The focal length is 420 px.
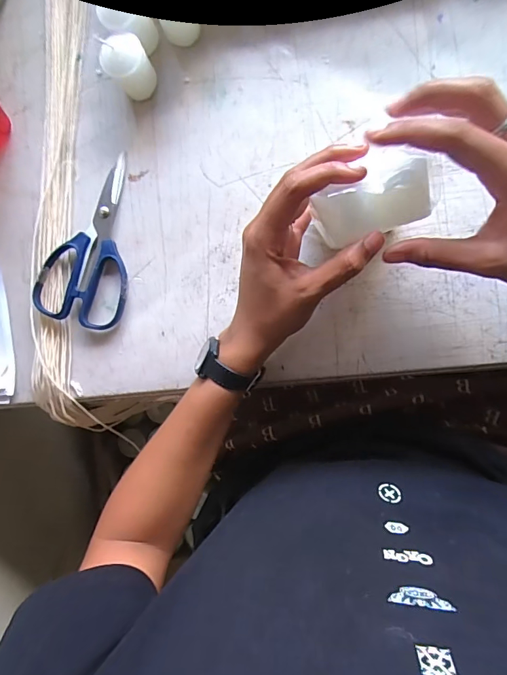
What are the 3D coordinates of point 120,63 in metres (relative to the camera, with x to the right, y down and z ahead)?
(-0.115, -0.237, 0.361)

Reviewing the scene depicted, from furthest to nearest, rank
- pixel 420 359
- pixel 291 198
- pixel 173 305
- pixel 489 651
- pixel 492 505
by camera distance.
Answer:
pixel 173 305
pixel 420 359
pixel 492 505
pixel 291 198
pixel 489 651

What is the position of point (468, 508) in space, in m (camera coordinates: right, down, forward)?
(0.162, 0.129, 0.313)

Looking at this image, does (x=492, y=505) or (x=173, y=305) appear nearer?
(x=492, y=505)

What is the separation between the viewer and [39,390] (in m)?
0.41

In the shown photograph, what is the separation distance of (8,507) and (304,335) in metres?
0.69

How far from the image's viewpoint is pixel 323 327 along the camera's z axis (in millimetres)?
373

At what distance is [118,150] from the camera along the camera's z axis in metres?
0.41

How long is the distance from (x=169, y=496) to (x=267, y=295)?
0.603ft

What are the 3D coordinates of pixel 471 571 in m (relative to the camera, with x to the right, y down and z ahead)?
(0.121, 0.130, 0.232)

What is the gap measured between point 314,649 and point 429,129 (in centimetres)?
26.2

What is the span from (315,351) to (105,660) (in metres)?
0.26

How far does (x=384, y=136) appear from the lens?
233 millimetres

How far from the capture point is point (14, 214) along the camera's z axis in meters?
0.42

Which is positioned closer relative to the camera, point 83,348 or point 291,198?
point 291,198

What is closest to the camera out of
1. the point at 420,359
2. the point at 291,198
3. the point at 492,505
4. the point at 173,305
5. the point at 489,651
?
the point at 489,651

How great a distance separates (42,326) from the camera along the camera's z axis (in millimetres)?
403

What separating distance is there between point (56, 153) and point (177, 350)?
0.23 meters

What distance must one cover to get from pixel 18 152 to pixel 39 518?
69.7 centimetres

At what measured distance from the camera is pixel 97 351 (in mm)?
407

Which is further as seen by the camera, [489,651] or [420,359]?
[420,359]

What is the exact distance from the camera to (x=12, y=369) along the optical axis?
0.42 metres

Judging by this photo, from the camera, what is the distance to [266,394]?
484mm
